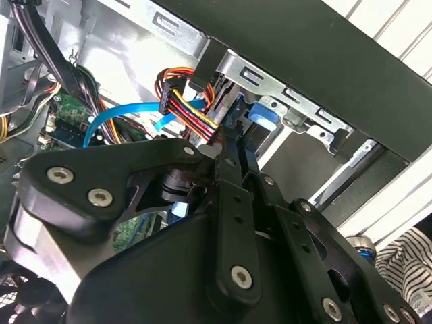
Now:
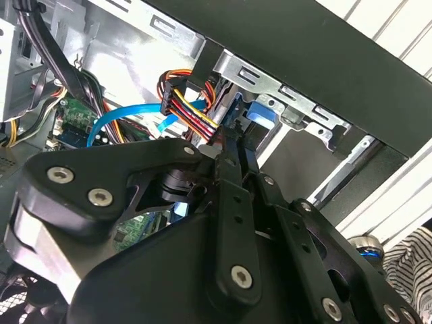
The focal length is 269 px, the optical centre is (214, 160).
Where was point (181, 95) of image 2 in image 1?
[180, 94]
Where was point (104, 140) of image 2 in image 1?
[99, 138]
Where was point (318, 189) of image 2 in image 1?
[318, 192]
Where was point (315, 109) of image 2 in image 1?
[318, 112]
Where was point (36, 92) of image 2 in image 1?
[28, 87]
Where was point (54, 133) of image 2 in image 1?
[47, 129]
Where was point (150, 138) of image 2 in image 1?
[147, 136]
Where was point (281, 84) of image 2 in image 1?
[285, 86]
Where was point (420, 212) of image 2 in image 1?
[413, 212]
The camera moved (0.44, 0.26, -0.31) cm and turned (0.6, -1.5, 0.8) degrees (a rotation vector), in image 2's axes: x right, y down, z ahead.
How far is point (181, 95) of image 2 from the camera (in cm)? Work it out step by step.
Match in image 1: (180, 94)
Lens distortion: small
Without the rotation = (180, 94) rotated by (-0.6, 1.5, -0.8) degrees = (186, 98)
Disparity in x = 186 − 181 = 5 px, too small to triangulate
Estimated depth ≈ 16.3 cm
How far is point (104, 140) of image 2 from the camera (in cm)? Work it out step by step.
Match in image 1: (99, 138)
Lens distortion: small
Without the rotation = (99, 138) rotated by (-0.6, 1.5, -0.8) degrees = (107, 143)
Disparity in x = 107 − 104 = 3 px, too small to triangulate
Estimated depth ≈ 31.8 cm
